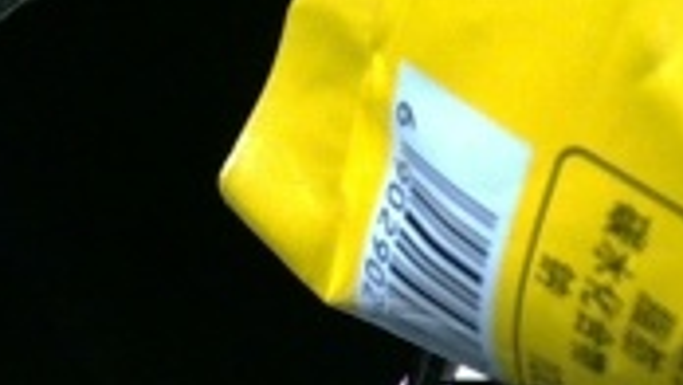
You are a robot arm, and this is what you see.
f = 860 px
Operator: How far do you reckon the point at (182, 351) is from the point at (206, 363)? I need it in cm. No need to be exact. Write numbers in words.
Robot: Four centimetres
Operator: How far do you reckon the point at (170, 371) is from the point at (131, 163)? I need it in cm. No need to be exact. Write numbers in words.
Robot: Thirty-one centimetres
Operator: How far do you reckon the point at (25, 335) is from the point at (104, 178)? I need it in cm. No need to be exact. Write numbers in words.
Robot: Twenty-two centimetres
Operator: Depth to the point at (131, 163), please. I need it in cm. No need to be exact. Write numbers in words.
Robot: Eighty-nine centimetres
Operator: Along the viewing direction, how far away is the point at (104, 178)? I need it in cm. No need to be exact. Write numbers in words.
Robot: Ninety centimetres
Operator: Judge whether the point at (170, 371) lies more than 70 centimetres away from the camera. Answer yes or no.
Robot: Yes
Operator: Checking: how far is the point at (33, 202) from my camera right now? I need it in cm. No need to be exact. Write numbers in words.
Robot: Ninety centimetres
